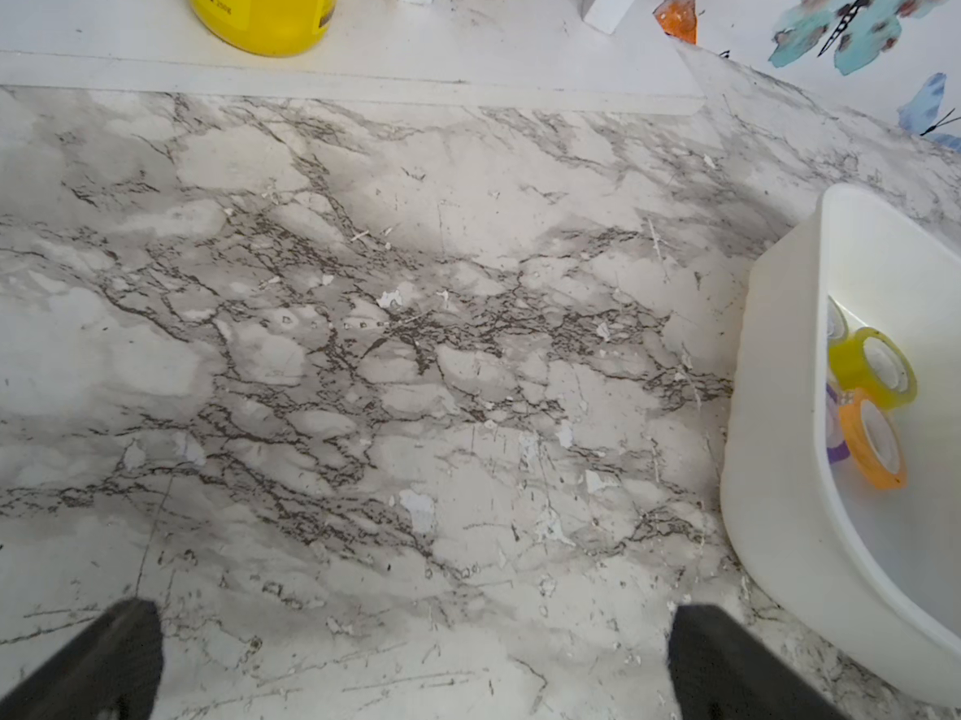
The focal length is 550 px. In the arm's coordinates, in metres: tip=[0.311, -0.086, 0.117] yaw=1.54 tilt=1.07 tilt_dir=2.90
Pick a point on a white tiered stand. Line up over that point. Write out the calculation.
White tiered stand: at (468, 19)
Spot straight below the gripper: (301, 657)
Gap right in the image ~ 0.065 m
Gap up in the image ~ 0.325 m
Image right, in the arm's axes = (cos(yaw), sin(yaw)) = (cos(1.54), sin(1.54)) = (0.031, 1.000)
Image up, in the arm's axes = (-sin(yaw), cos(yaw)) = (-1.000, 0.031)
Move = gap right * image right + gap up * image up = 0.065 * (0.031, 1.000) + 0.325 * (-1.000, 0.031) = (-0.323, 0.075) m
Goal = tip + move = (0.311, -0.086) + (-0.323, 0.075) = (-0.012, -0.011) m
Length of the move = sqrt((-0.323)**2 + 0.075**2) = 0.332 m
Lined up already (within 0.02 m)? 0.332 >= 0.02, so no
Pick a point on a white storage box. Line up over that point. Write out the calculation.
White storage box: at (951, 575)
Spot straight below the gripper: (301, 657)
Gap right in the image ~ 0.323 m
Gap up in the image ~ 0.035 m
Image right, in the arm's axes = (cos(yaw), sin(yaw)) = (cos(1.54), sin(1.54)) = (0.031, 1.000)
Image up, in the arm's axes = (-sin(yaw), cos(yaw)) = (-1.000, 0.031)
Move = gap right * image right + gap up * image up = 0.323 * (0.031, 1.000) + 0.035 * (-1.000, 0.031) = (-0.025, 0.324) m
Goal = tip + move = (0.311, -0.086) + (-0.025, 0.324) = (0.286, 0.238) m
Length of the move = sqrt((-0.025)**2 + 0.324**2) = 0.325 m
Lined up already (within 0.02 m)? 0.325 >= 0.02, so no
